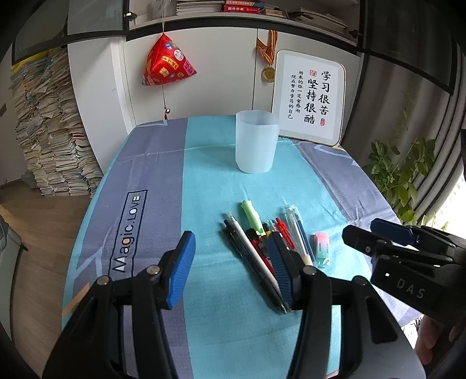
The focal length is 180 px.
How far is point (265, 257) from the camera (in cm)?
19.8
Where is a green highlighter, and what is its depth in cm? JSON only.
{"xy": [253, 216], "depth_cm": 23.2}
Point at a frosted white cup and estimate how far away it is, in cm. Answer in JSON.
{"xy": [258, 128], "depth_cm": 25.0}
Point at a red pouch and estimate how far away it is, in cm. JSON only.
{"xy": [167, 65], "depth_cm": 42.1}
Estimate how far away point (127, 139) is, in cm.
40.4
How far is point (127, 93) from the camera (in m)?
0.555
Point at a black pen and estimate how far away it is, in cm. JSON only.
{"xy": [235, 241], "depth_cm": 21.3}
